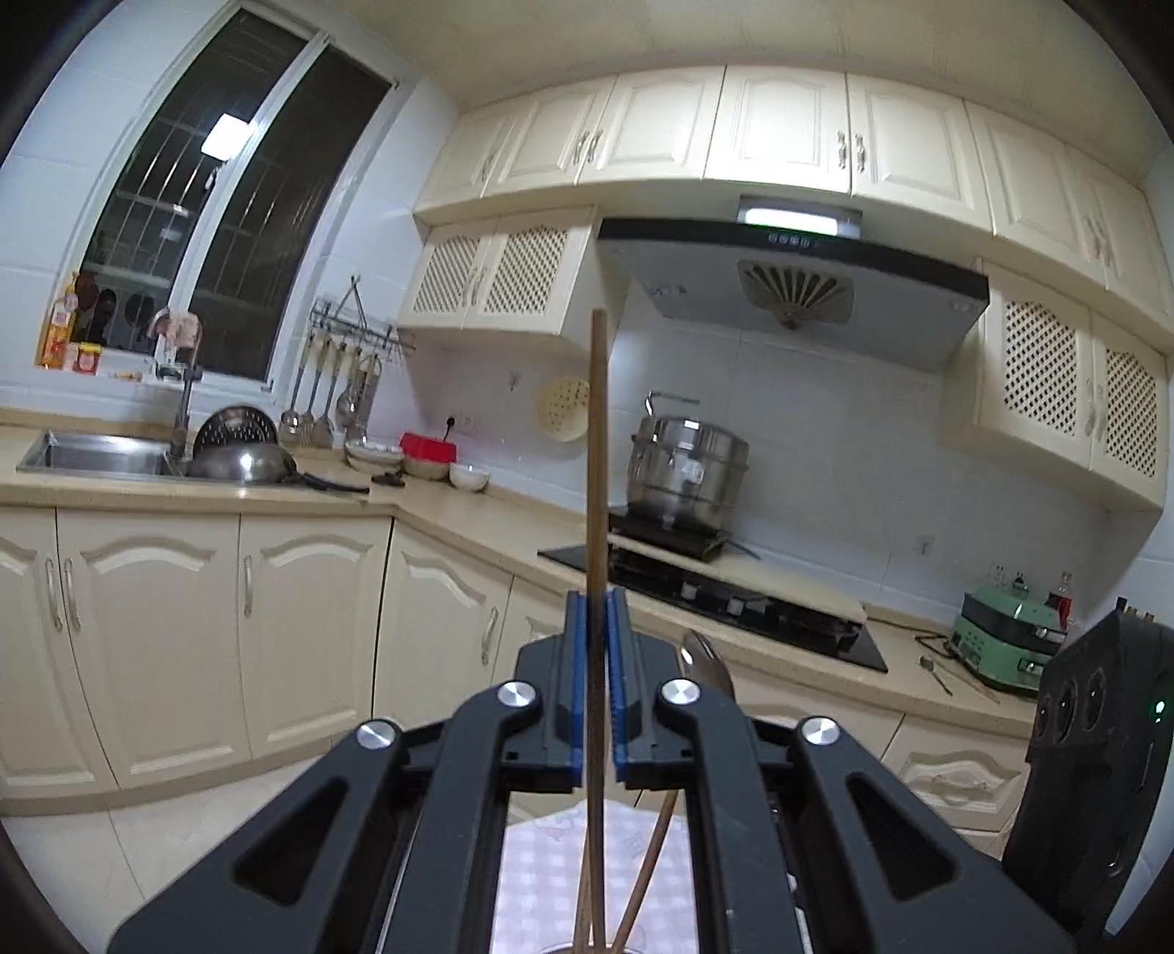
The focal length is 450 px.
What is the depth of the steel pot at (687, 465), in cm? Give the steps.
Physical span ~ 26.9 cm
Edge pixels: (633, 447), (740, 487)
Span in the image = sqrt((740 - 633)**2 + (487 - 447)**2) = 114 px
Distance = focal length * physical span / span in the image = 450 * 26.9 / 114 = 106.2 cm
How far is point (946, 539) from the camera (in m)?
0.983
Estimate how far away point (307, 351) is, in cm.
123.8
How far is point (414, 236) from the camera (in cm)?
144.5
